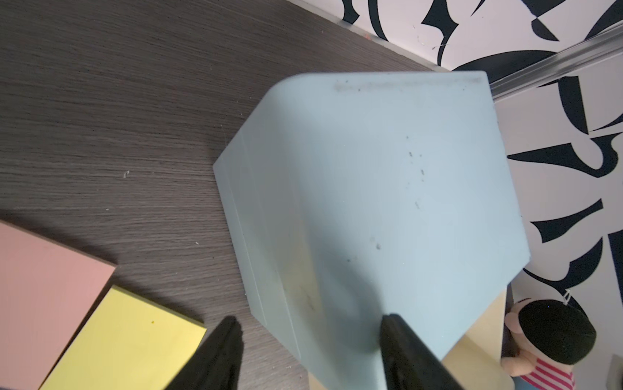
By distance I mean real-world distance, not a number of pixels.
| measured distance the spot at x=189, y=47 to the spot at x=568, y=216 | 71.1 cm |
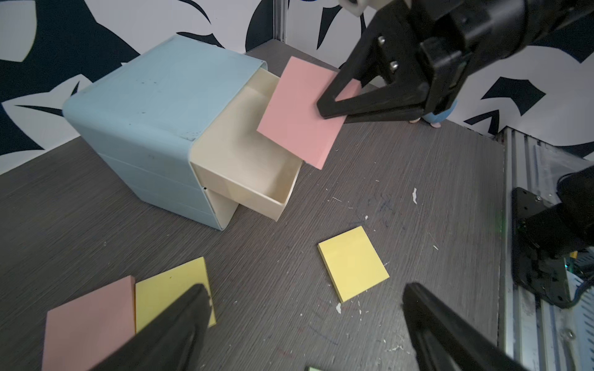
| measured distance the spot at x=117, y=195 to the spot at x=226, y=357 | 27.4 cm |
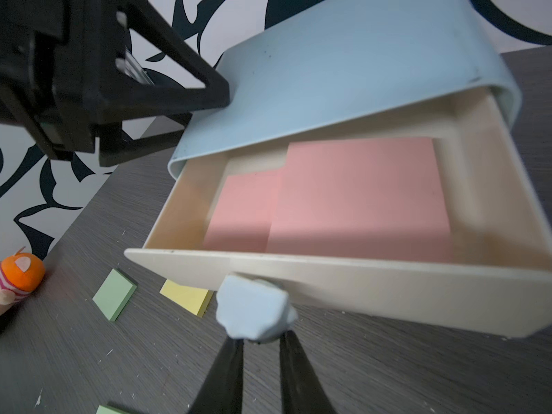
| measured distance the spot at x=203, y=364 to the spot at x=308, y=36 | 29.3 cm |
